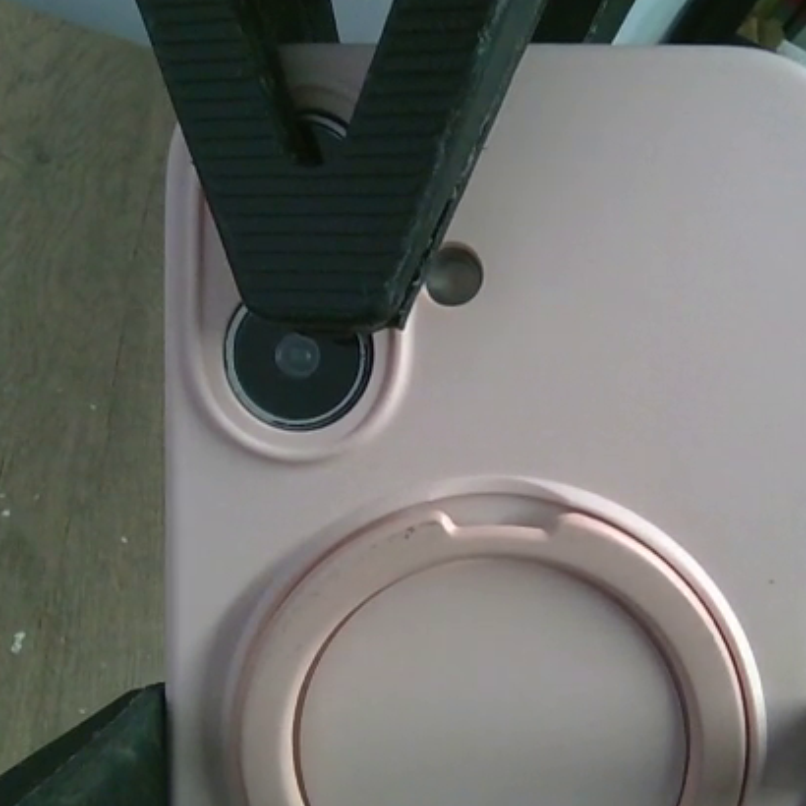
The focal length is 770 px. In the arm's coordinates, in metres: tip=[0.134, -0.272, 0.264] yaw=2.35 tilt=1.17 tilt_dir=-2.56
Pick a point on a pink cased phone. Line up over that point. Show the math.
Pink cased phone: at (502, 553)
Spot straight below the gripper: (490, 733)
Offset right in the picture ≈ -0.009 m
Offset up in the picture ≈ 0.009 m
Picture right, in the arm's axes = (cos(yaw), sin(yaw)) = (cos(2.35), sin(2.35)) = (-0.703, 0.711)
Picture up, in the arm's axes = (-sin(yaw), cos(yaw)) = (-0.711, -0.703)
Move = offset right × picture right + offset up × picture up = -0.009 × (-0.703, 0.711) + 0.009 × (-0.711, -0.703) = (0.000, -0.013) m
Target = tip + move = (0.134, -0.272) + (0.000, -0.013) = (0.134, -0.285) m
Length of the move = √(0.000² + (-0.013)²) = 0.013 m
Lined up to begin with (within 0.02 m)? 0.013 < 0.02, so yes
